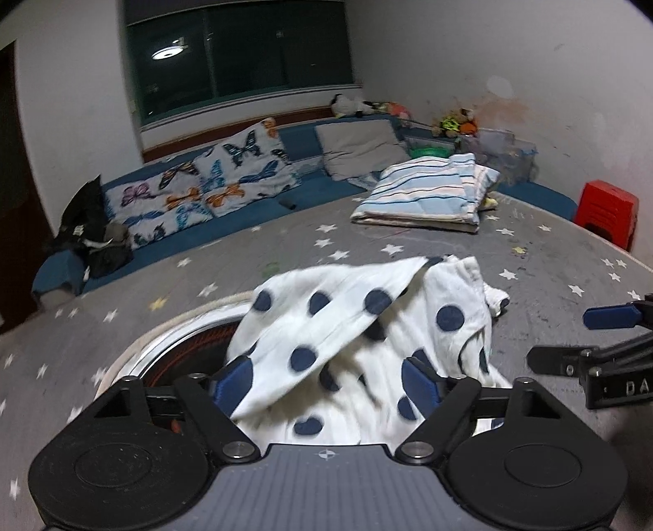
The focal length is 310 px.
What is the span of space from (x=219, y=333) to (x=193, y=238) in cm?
122.2

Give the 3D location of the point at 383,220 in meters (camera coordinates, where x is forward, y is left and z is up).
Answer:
(0.467, -0.088, 0.071)

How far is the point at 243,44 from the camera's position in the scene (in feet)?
6.99

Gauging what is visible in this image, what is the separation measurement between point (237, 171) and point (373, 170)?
85.2 centimetres

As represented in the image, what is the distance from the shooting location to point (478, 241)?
0.40 metres

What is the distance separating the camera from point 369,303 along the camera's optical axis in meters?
0.20

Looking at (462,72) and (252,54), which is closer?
(462,72)

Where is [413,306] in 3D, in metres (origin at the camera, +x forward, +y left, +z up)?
(0.219, -0.064, -0.030)

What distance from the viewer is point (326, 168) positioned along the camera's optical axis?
1961mm

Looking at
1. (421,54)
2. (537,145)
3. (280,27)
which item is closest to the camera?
(537,145)

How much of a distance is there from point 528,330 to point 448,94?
7.137 feet

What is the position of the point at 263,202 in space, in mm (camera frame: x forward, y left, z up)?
(1673, 350, 356)

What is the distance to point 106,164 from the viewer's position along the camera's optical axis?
150.1cm

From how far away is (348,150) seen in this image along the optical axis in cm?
195.7

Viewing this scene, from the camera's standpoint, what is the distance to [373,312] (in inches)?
7.96

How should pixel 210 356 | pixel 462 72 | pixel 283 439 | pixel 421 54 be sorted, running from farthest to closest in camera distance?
1. pixel 421 54
2. pixel 462 72
3. pixel 210 356
4. pixel 283 439

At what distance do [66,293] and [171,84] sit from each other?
195.8 centimetres

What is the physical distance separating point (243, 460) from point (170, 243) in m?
1.53

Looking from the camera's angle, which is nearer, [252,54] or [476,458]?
[476,458]

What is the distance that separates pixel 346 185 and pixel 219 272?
145.3 cm

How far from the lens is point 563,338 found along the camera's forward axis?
0.22 m

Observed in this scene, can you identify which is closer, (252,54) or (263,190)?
(263,190)

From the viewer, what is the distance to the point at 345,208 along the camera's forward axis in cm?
55.0
